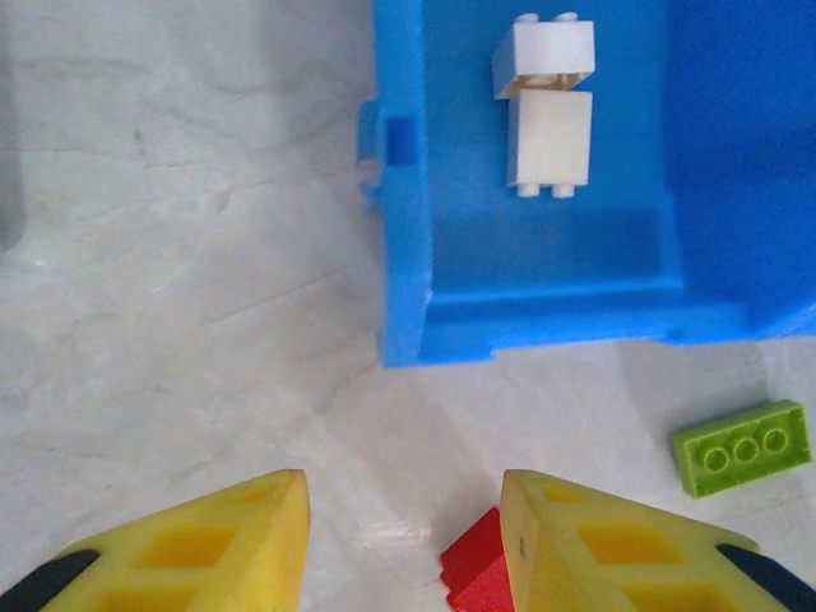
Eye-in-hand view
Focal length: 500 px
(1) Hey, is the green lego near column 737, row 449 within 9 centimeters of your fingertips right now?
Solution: Nope
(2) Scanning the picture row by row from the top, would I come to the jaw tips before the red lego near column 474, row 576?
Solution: Yep
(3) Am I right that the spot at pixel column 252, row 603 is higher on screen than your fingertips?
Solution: Nope
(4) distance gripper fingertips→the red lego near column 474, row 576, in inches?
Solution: 6.0 inches
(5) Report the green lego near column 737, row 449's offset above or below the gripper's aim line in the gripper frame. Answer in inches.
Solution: 4.0 inches down
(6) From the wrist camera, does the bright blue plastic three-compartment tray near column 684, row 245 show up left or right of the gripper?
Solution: Right
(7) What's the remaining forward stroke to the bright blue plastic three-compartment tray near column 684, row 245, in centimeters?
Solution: 14.7 centimeters
